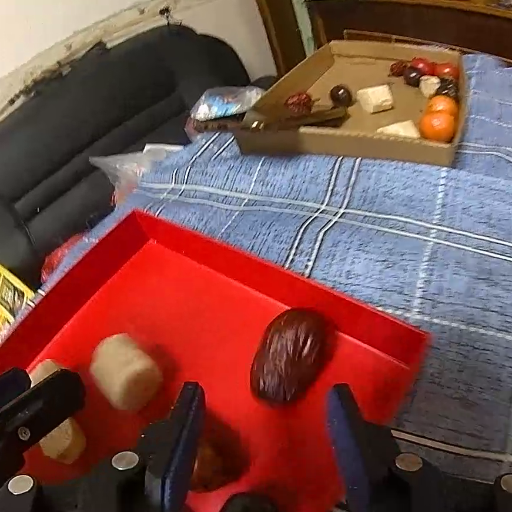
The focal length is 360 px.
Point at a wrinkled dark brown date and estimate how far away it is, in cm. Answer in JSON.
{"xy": [293, 352], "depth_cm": 16.7}
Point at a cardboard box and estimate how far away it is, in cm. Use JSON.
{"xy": [358, 66], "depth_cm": 44.4}
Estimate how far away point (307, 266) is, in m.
0.231
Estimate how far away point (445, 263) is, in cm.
19.2
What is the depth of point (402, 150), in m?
0.250
